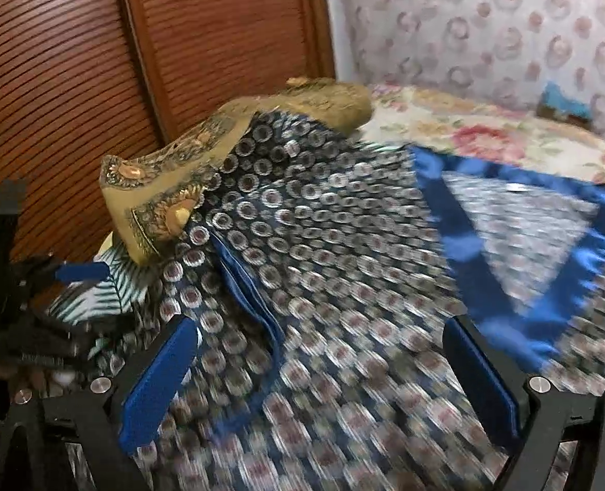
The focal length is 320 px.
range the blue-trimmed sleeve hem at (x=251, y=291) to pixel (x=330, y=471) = 4.8 inches
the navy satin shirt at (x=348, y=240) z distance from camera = 9.6 inches
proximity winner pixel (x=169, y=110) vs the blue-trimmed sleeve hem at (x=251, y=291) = the blue-trimmed sleeve hem at (x=251, y=291)
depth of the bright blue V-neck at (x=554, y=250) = 7.6 inches
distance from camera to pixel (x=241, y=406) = 6.4 inches
